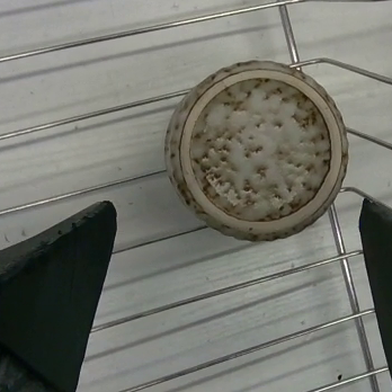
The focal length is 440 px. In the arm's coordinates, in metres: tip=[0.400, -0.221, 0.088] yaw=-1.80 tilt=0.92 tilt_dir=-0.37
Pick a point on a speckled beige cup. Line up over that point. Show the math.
Speckled beige cup: pixel (257, 149)
Where the gripper would land: (231, 234)
Error right in the image ≈ 0.008 m
Error up in the image ≈ 0.031 m
Image right, in the arm's axes = (cos(yaw), sin(yaw)) = (cos(-1.80), sin(-1.80)) = (-0.227, -0.974)
Image up, in the arm's axes = (-sin(yaw), cos(yaw)) = (0.974, -0.227)
Move = error right × image right + error up × image up = 0.008 × (-0.227, -0.974) + 0.031 × (0.974, -0.227) = (0.028, -0.015) m
Target = tip + move = (0.400, -0.221) + (0.028, -0.015) = (0.428, -0.236) m
Length of the move = √(0.028² + (-0.015)²) = 0.032 m
Already lined up (within 0.02 m)? 0.032 ≥ 0.02, so no
